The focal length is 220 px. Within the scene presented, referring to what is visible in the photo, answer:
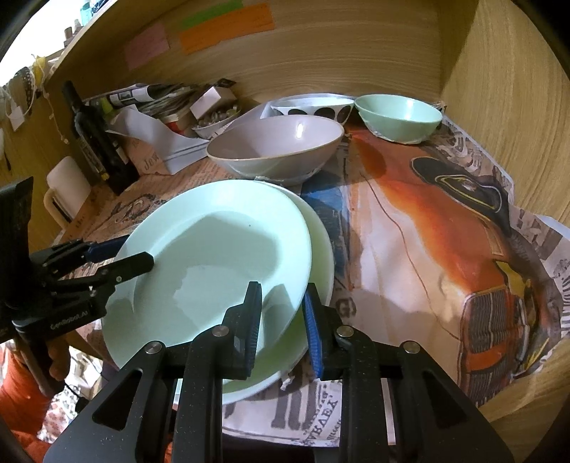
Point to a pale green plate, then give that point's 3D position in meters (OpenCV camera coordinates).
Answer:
(213, 264), at (-0.051, 0.021, 0.167)

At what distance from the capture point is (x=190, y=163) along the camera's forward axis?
0.34 m

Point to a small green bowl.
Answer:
[398,116]

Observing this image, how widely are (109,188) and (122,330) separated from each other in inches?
16.06

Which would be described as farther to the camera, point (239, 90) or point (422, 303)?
point (239, 90)

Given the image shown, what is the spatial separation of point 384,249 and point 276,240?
3.26 inches

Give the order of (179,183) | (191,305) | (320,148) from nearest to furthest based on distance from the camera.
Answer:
(191,305), (320,148), (179,183)

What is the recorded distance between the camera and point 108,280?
0.418 ft

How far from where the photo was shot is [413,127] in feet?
0.74

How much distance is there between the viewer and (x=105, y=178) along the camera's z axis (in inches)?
13.00

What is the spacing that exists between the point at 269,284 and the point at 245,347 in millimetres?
67

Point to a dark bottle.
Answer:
[96, 135]

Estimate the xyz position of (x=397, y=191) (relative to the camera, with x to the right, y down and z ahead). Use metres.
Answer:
(0.121, -0.046, 0.199)

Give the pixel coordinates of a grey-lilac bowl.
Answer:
(274, 150)

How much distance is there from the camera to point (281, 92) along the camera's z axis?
0.38 meters

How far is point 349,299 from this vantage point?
13.7cm

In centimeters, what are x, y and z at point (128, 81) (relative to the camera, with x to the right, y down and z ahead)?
(-39.7, -41.0, 36.6)

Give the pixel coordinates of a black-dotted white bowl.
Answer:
(313, 107)

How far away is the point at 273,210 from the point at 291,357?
0.11 metres

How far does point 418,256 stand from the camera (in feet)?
0.47

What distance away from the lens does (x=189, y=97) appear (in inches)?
13.88

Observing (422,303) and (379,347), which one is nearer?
(379,347)
